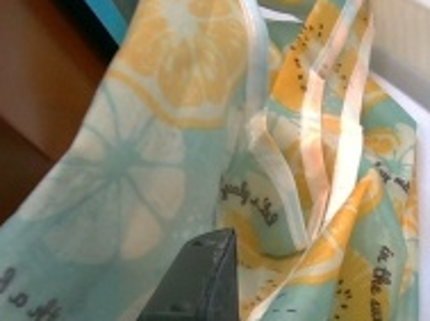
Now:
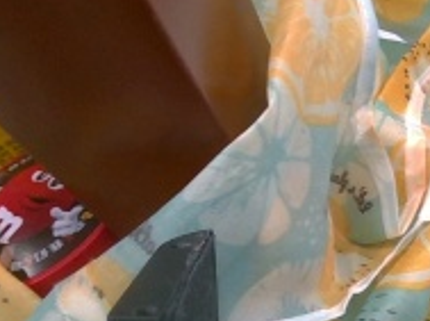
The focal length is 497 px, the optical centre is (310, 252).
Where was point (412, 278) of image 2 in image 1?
[313, 272]
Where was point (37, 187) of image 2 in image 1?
out of view
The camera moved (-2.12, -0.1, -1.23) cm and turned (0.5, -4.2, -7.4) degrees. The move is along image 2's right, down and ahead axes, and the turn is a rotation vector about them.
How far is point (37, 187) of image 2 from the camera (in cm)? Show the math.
In image 1: out of view, so can't triangulate
Estimated depth ≈ 15.3 cm
